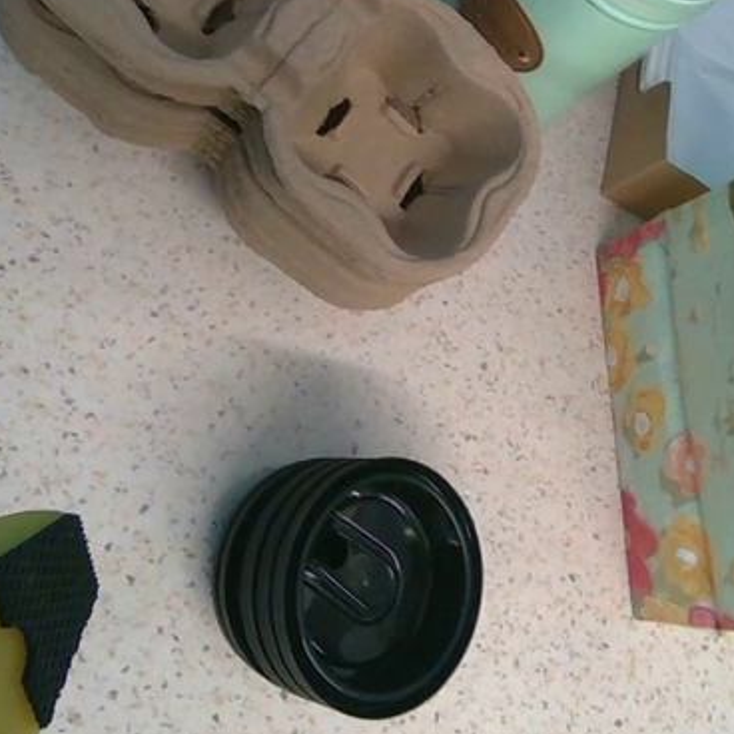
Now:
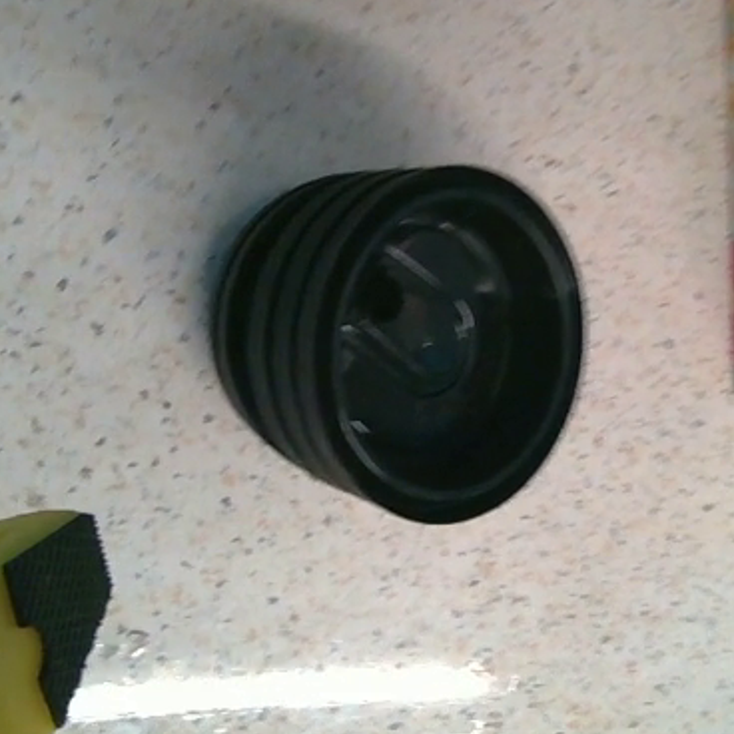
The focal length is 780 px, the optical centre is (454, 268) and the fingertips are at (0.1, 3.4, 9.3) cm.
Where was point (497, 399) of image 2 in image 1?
[420, 625]
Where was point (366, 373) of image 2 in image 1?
[322, 607]
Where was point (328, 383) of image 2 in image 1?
[293, 612]
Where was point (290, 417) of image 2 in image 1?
[267, 640]
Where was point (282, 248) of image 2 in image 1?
[266, 516]
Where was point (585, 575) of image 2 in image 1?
out of view
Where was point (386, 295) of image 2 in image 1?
[336, 549]
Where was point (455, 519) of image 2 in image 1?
[389, 715]
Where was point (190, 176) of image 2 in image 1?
[202, 463]
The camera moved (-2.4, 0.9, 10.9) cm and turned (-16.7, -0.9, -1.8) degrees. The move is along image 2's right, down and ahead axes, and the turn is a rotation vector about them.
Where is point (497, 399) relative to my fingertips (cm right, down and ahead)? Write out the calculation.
In image 1: (420, 625)
Lens distortion: small
With the camera's turn undone = (420, 625) rotated by (16.7, 0.9, 1.8) degrees = (428, 375)
Parallax in x = 428 - 497 = -69 px
Pixels from centre = 428 - 454 = -26 px
Depth = (focal length * move right - pixels from centre * move ahead) / parallax = (780 * (-2.4) - (-26) * 10.9) / (-69) = (-1872 - (-283.4)) / (-69) = -1588.6 / (-69) = 23.0 cm
Right of the camera = (x - centre x) * depth / focal length = (497 - 454) * 23.0 / 780 = 1.3 cm
Down from the camera = (y - centre y) * depth / focal length = (399 - 268) * 23.0 / 780 = 3.9 cm
From the fingertips = (right, down, depth) - fingertips = (1.3, 3.9, 23.0) - (0.1, 3.4, 9.3) = (1.2, 0.5, 13.7) cm
Between the fingers? no
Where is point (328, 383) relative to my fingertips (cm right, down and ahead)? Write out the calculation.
In image 1: (293, 612)
Lens distortion: small, but the shift is too small to rely on once the turn is undone
Depth ≈ 17.7 cm
Right of the camera = (x - centre x) * depth / focal length = (328 - 454) * 17.7 / 780 = -2.9 cm
Down from the camera = (y - centre y) * depth / focal length = (383 - 268) * 17.7 / 780 = 2.6 cm
From the fingertips = (right, down, depth) - fingertips = (-2.9, 2.6, 17.7) - (0.1, 3.4, 9.3) = (-3.0, -0.8, 8.4) cm
Between the fingers? no
